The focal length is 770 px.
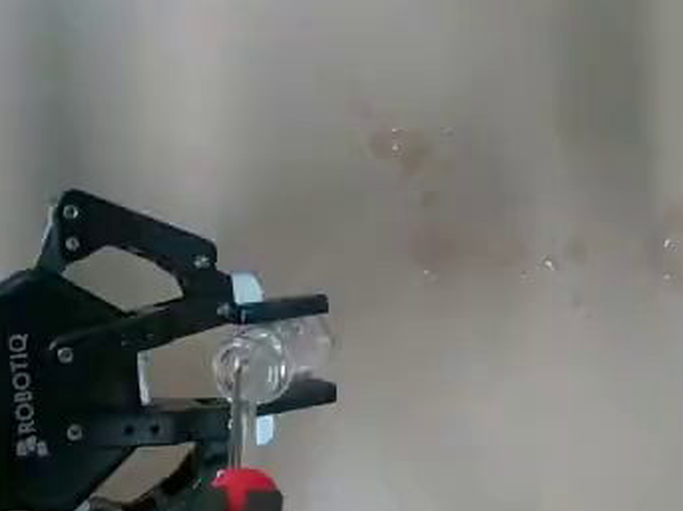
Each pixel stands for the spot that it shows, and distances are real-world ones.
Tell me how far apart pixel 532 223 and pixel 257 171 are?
0.498 feet

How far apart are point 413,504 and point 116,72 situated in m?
0.305

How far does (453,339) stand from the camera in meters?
0.400

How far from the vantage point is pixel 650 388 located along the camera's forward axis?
0.370 m

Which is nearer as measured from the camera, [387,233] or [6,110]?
[387,233]

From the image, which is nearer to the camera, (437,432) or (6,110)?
(437,432)

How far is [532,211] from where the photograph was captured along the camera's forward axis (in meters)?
0.386

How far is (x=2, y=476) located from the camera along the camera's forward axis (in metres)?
0.225

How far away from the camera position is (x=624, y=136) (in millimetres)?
371

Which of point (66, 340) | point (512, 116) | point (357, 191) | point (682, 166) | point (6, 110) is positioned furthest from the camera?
point (6, 110)

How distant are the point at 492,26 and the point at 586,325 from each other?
0.154 metres

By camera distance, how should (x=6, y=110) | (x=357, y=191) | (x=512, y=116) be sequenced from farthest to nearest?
(x=6, y=110) → (x=357, y=191) → (x=512, y=116)

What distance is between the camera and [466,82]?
395 millimetres

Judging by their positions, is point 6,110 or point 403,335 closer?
point 403,335

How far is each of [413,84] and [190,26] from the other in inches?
5.49

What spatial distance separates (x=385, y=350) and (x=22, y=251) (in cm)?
24.9

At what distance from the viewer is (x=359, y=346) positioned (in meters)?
0.417

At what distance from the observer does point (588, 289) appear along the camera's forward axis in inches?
14.90

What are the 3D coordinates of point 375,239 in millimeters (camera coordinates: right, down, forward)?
(17, -8, 413)

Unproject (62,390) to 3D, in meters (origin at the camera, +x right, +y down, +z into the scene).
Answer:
(-0.088, 0.043, 0.237)

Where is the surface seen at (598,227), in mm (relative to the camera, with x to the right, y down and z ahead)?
(121, -13, 376)

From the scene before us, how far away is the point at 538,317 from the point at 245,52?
21.5 centimetres

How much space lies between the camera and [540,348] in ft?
1.268
